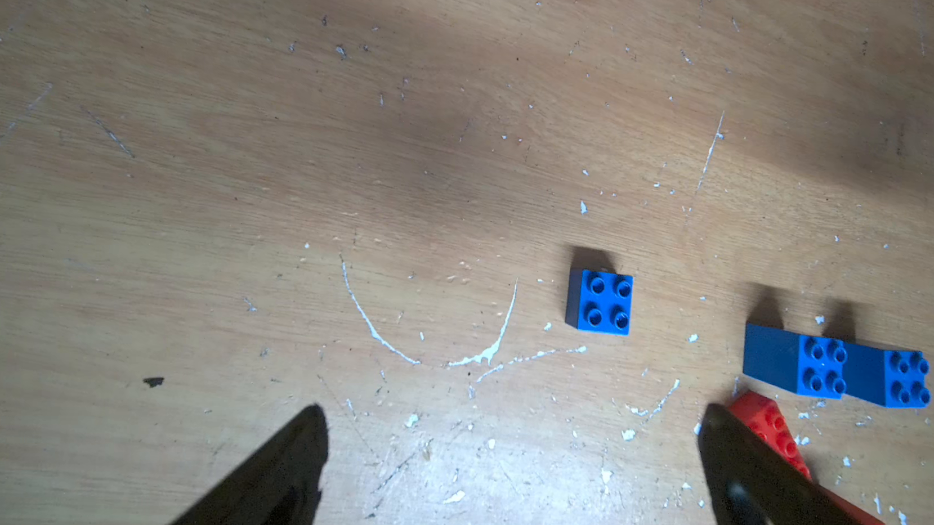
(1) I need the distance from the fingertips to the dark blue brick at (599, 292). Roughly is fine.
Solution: About 13 centimetres
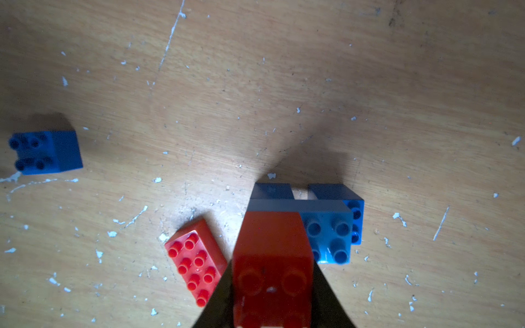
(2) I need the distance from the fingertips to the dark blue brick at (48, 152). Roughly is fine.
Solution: About 19 centimetres
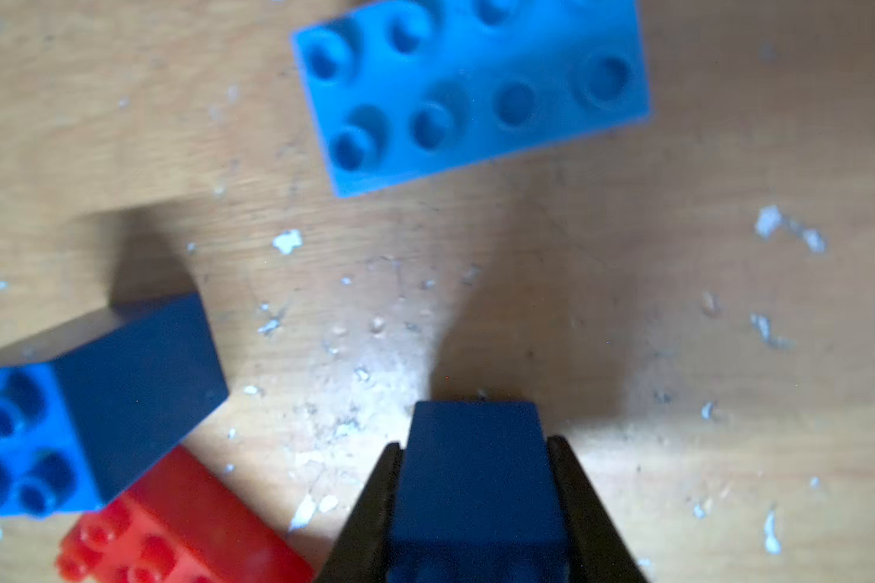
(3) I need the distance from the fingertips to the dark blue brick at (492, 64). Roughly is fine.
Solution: About 8 centimetres
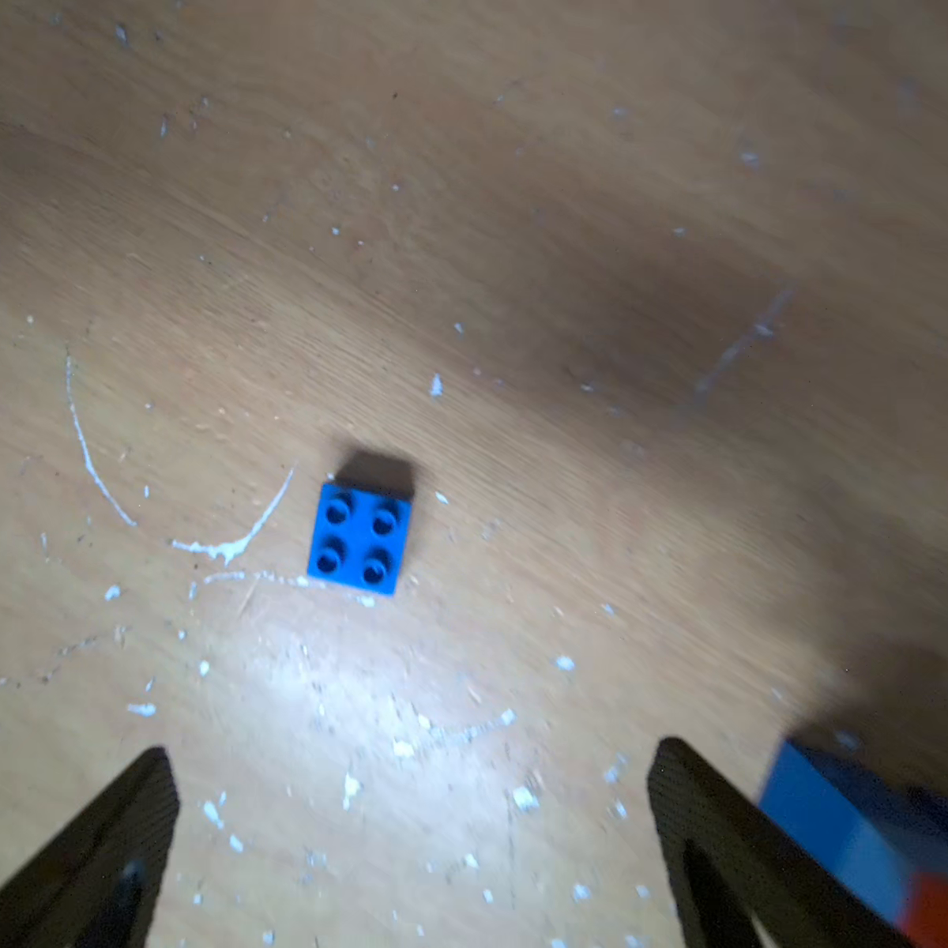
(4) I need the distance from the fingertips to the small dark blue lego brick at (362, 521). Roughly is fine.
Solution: About 9 centimetres
